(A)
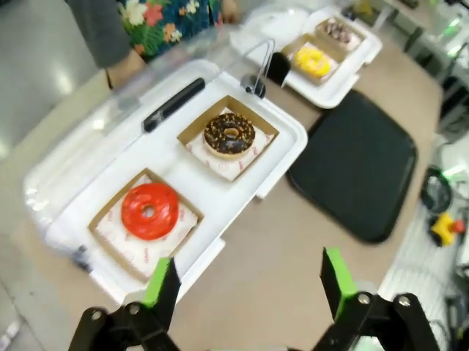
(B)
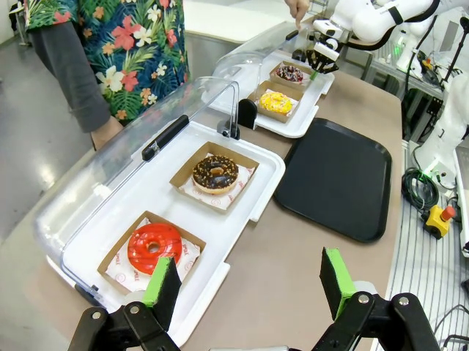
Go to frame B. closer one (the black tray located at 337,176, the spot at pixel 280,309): the spot at pixel 280,309
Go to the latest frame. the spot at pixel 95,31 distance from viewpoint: 44.9 cm
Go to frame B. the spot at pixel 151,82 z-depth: 63.1 cm
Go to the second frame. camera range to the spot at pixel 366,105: 83.4 cm
